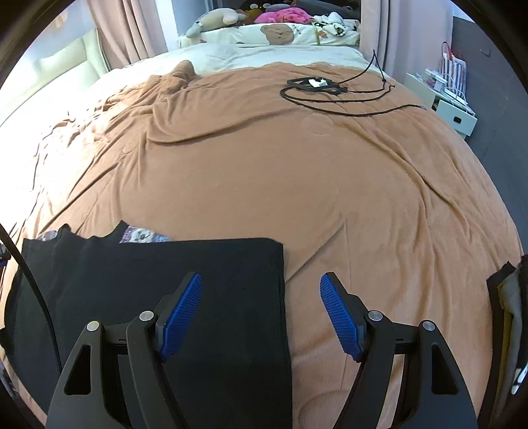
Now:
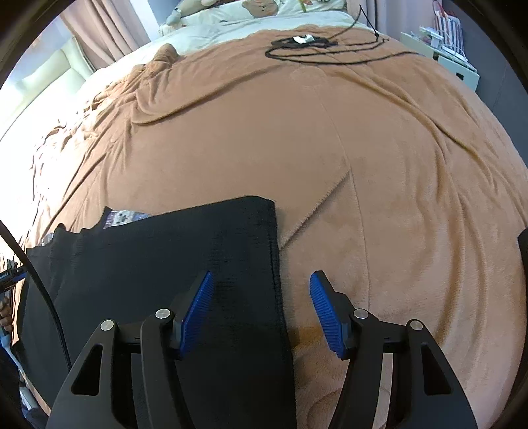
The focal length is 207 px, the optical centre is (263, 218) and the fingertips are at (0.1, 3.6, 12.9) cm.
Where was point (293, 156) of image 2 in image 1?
[298, 203]
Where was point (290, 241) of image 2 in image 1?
[293, 276]
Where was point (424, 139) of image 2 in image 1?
[412, 195]
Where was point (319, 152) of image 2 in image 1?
[320, 202]
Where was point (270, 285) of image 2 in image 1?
[275, 309]
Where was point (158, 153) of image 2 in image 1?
[174, 176]
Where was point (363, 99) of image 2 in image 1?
[364, 153]
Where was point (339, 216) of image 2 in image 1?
[332, 260]
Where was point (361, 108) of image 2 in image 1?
[361, 163]
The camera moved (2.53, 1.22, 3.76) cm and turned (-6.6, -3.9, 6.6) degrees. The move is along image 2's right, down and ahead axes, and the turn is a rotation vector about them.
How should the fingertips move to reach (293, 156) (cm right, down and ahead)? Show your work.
Match in image 1: (298, 203)
Lens distortion: small
Without the rotation = (298, 203) rotated by (6.6, 3.9, -6.6) degrees = (310, 173)
Shift in x = 310 − 293 = 17 px
Pixels from centre = 310 − 263 = 47 px
Depth = (focal length × move right − pixels from centre × move ahead) ÷ shift = (207 × 2.53 − 47 × 3.76) ÷ 17 = (523.71 − 176.72) ÷ 17 = 346.99 ÷ 17 = 20.4 cm
Right of the camera ≈ 3.0 cm
Down from the camera ≈ -6.4 cm
Offset = (right, down, depth) − fingertips = (3.0, -6.4, 20.4) − (0.1, 3.6, 12.9) = (2.9, -10.0, 7.5) cm
Is that point where the fingertips would close? no
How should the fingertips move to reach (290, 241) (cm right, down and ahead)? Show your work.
Match in image 1: (293, 276)
Lens distortion: small
Without the rotation = (293, 276) rotated by (6.6, 3.9, -6.6) degrees = (312, 247)
Shift in x = 312 − 290 = 22 px
Pixels from centre = 312 − 263 = 49 px
Depth = (focal length × move right − pixels from centre × move ahead) ÷ shift = (207 × 2.53 − 49 × 3.76) ÷ 22 = (523.71 − 184.24) ÷ 22 = 339.47 ÷ 22 = 15.4 cm
Right of the camera = (x − centre x) × depth ÷ focal length = (290 − 263) × 15.4 ÷ 207 = 2.0 cm
Down from the camera = (y − centre y) × depth ÷ focal length = (241 − 218) × 15.4 ÷ 207 = 1.7 cm
Offset = (right, down, depth) − fingertips = (2.0, 1.7, 15.4) − (0.1, 3.6, 12.9) = (1.9, -1.9, 2.5) cm
Is that point where the fingertips would close? no
